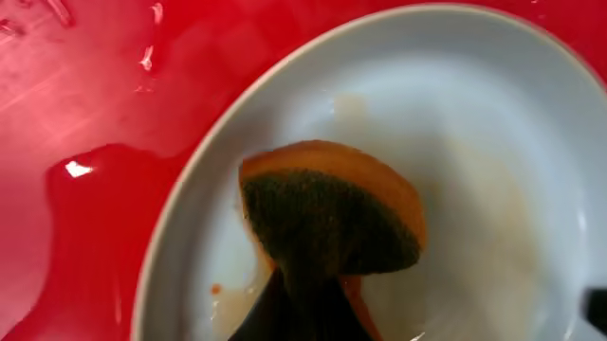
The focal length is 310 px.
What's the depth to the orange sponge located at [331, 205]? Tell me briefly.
The camera is separated from the orange sponge located at [331, 205] by 7.9 centimetres.

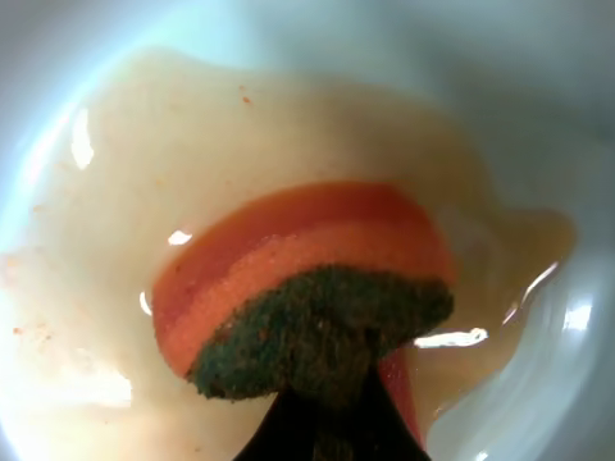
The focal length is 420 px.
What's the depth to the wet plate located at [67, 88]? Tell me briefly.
The camera is separated from the wet plate located at [67, 88] by 7.3 centimetres.

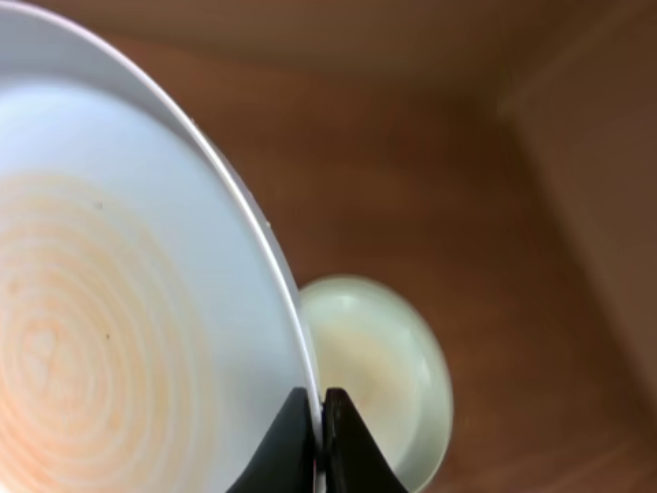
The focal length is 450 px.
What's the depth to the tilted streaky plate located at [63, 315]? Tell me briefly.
The camera is separated from the tilted streaky plate located at [63, 315] by 12.8 centimetres.

